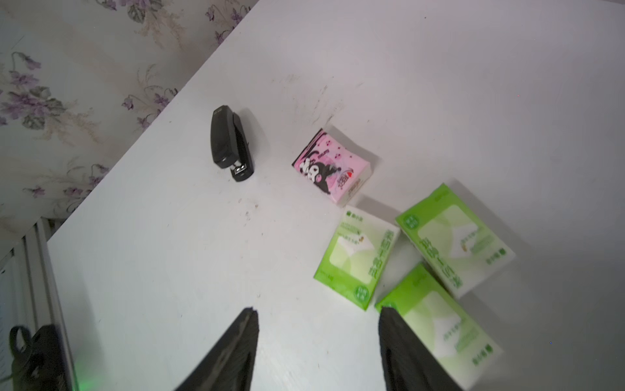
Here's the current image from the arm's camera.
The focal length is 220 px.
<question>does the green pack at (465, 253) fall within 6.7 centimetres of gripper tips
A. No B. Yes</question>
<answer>A</answer>
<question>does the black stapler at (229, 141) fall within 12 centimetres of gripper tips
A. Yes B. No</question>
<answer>B</answer>
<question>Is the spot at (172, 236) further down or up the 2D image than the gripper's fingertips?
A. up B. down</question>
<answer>A</answer>
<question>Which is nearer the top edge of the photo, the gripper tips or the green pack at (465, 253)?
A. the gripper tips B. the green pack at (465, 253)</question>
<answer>B</answer>
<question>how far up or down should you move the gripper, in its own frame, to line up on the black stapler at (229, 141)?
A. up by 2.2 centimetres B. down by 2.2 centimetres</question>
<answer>A</answer>
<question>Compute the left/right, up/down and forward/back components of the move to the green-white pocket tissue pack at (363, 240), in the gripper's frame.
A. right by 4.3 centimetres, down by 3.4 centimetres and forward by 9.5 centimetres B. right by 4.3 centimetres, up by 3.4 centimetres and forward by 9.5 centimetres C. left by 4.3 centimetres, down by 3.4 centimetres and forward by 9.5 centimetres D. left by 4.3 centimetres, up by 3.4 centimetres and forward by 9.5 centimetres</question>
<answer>A</answer>
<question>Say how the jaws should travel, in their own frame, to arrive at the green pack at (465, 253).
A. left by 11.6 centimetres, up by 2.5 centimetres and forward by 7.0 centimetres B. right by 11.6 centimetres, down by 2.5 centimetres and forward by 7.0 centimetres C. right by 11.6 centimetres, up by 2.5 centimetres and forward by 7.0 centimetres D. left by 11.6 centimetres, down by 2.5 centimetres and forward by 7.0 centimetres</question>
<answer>B</answer>
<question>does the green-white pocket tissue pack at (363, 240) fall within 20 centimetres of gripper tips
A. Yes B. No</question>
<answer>A</answer>
